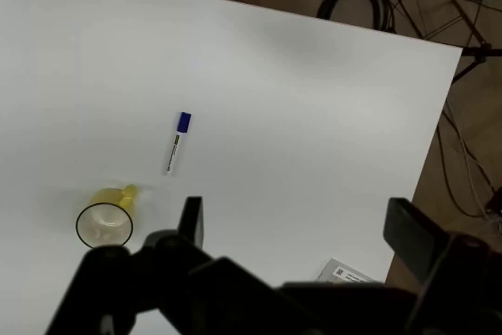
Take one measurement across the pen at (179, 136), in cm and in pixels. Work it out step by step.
True size ≈ 12.8 cm
Opposite edges: (169, 175), (186, 113)
Size in pixels = sqrt((186 - 169)^2 + (175 - 113)^2) = 64 px
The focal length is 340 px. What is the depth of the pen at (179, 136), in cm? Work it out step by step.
Distance = focal length * true size / size in pixels = 340 * 12.8 / 64 = 68.0 cm
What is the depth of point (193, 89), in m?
0.64
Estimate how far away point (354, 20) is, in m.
1.49
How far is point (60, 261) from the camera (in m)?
0.70
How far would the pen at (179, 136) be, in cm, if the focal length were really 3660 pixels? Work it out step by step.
Distance = focal length * true size / size in pixels = 3660 * 12.8 / 64 = 732.0 cm
